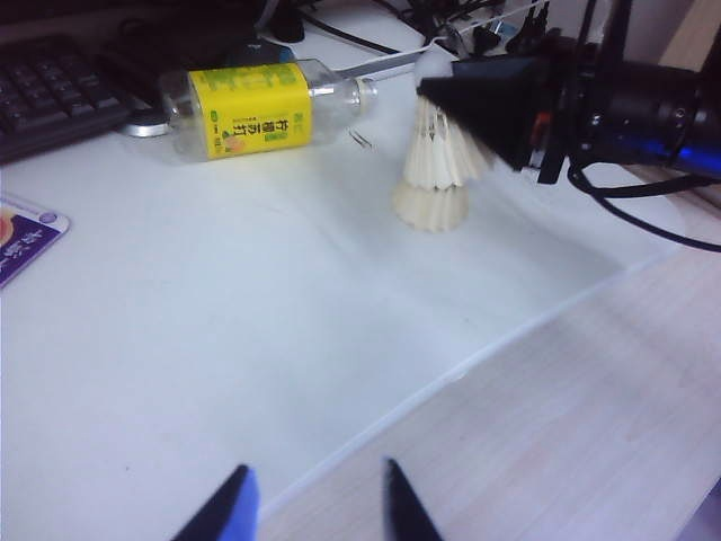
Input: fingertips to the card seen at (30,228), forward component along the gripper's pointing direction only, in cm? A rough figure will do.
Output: 24
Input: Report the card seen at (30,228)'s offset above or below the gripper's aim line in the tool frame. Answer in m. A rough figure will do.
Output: down: 0.06
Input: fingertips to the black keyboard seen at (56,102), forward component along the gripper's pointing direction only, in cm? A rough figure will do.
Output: 33
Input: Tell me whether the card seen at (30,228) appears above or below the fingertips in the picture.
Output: above
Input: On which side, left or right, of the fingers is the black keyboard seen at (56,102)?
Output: left
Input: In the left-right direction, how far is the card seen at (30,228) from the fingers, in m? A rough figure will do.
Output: left: 0.21
